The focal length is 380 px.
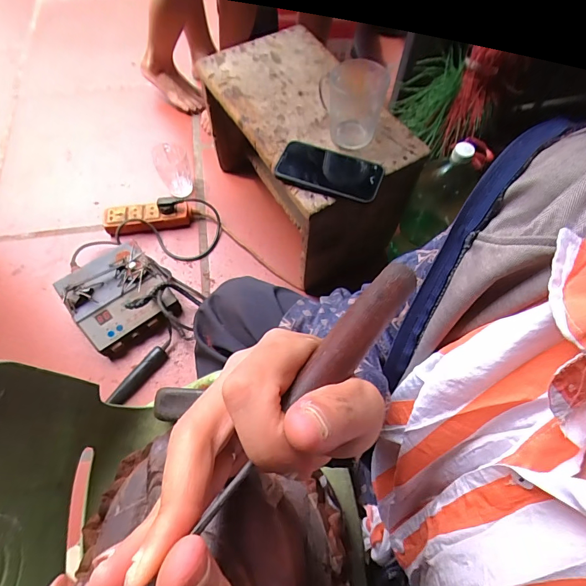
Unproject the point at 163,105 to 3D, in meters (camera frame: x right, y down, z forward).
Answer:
(-0.335, -0.486, 0.994)

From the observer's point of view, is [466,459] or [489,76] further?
[489,76]

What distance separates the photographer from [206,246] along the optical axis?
0.86 m

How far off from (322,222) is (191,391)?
32.0cm

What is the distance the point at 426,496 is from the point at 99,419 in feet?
1.11

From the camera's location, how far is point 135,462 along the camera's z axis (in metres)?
0.36

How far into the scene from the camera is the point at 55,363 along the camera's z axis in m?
0.77

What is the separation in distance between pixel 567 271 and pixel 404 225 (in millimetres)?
622

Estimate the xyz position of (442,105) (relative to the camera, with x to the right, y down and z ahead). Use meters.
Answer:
(0.292, -0.366, 0.749)

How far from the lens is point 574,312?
17.0cm

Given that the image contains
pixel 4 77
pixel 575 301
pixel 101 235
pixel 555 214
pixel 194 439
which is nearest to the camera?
pixel 194 439

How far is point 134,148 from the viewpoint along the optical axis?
875mm

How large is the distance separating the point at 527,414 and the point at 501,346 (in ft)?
0.13

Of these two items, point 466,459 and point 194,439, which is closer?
point 194,439

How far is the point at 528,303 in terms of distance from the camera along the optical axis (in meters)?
0.22

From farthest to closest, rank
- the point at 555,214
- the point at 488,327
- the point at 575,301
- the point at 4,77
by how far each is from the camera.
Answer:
the point at 4,77 → the point at 488,327 → the point at 555,214 → the point at 575,301

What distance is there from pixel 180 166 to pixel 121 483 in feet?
2.23

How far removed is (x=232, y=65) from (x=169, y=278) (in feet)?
1.36

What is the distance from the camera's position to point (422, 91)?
0.76 m

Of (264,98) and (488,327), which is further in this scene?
(264,98)

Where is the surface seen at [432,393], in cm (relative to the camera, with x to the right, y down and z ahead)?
(8.8, 6.4, 24.2)

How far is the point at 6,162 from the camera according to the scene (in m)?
0.94

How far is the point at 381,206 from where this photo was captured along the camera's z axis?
0.67 metres
